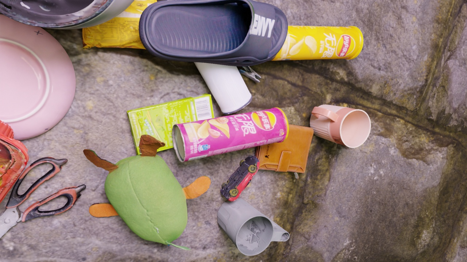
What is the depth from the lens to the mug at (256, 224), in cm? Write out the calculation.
Edge pixels: (226, 201), (280, 241)
Real span parallel to the image plane ≈ 14.0 cm
Span in pixels = √((280 − 226)² + (241 − 201)²) = 67 px
Focal length ≈ 330 px
Distance = focal length × real span / span in pixels = 330 × 14.0 / 67 = 69.0 cm
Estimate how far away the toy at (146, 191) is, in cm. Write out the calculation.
Edge pixels: (83, 150), (207, 190)
Real span parallel to the image plane ≈ 23.0 cm
Span in pixels = √((207 − 83)² + (190 − 150)²) = 130 px
Distance = focal length × real span / span in pixels = 330 × 23.0 / 130 = 58.4 cm
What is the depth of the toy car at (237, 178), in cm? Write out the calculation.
Edge pixels: (257, 157), (224, 197)
Real span parallel to the image plane ≈ 10.7 cm
Span in pixels = √((257 − 224)² + (197 − 157)²) = 52 px
Distance = focal length × real span / span in pixels = 330 × 10.7 / 52 = 67.9 cm
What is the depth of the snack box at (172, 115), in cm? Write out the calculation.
Edge pixels: (132, 133), (214, 116)
Real span parallel to the image plane ≈ 15.7 cm
Span in pixels = √((214 − 132)² + (133 − 116)²) = 84 px
Distance = focal length × real span / span in pixels = 330 × 15.7 / 84 = 61.7 cm
